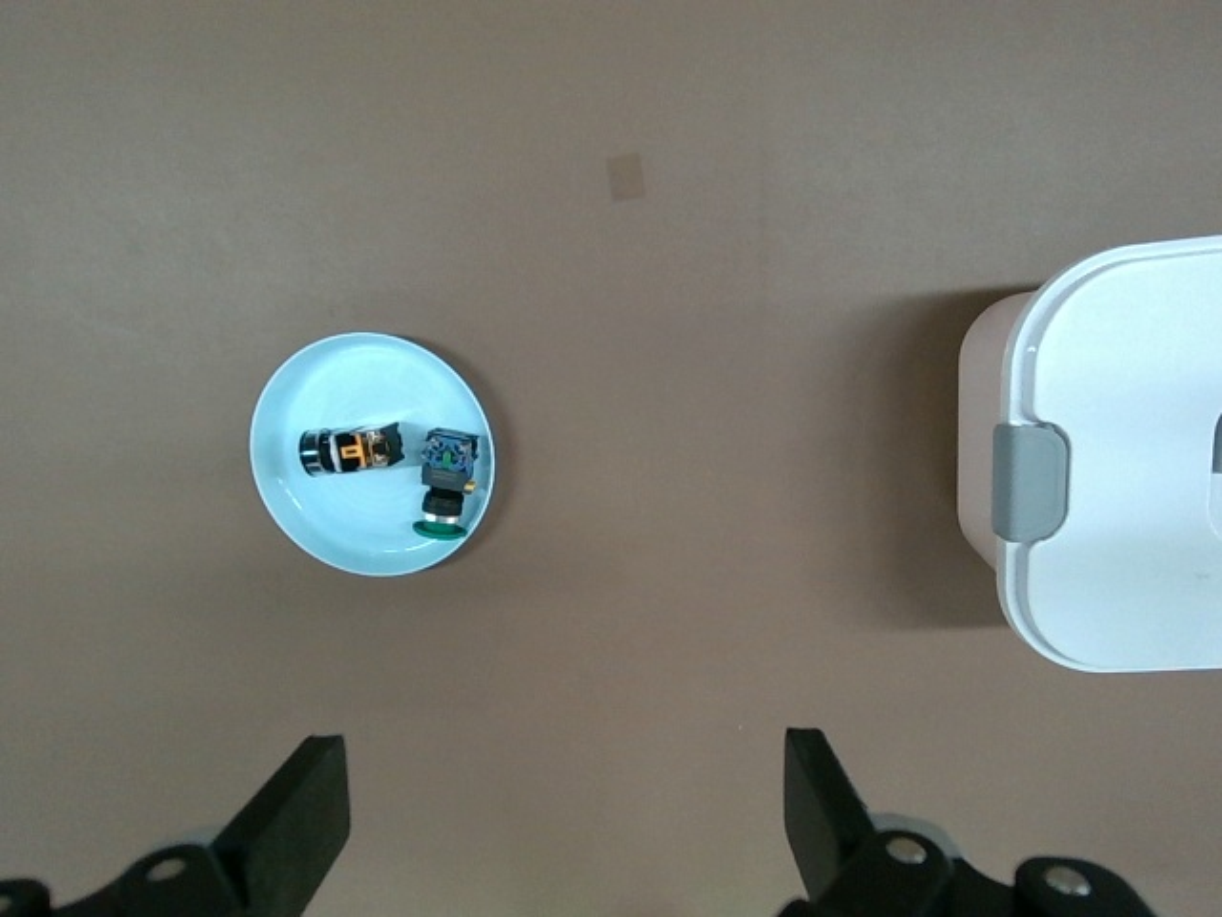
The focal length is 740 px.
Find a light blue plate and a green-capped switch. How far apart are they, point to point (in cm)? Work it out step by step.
Light blue plate: pixel (316, 526), depth ≈ 57.3 cm
Green-capped switch: pixel (443, 490), depth ≈ 54.1 cm
Gap in the image plane ≈ 11.1 cm
Depth gap = 57.3 - 54.1 = 3.2 cm
Distance = √(gap in the image plane² + depth gap²) = √(11.1² + 3.2²) = 11.6 cm
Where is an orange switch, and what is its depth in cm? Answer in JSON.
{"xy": [348, 449], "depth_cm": 52.8}
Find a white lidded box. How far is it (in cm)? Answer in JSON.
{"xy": [1127, 505], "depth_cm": 39.4}
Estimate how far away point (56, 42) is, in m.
0.513
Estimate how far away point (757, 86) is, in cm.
49.7
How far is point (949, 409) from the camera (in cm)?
53.8
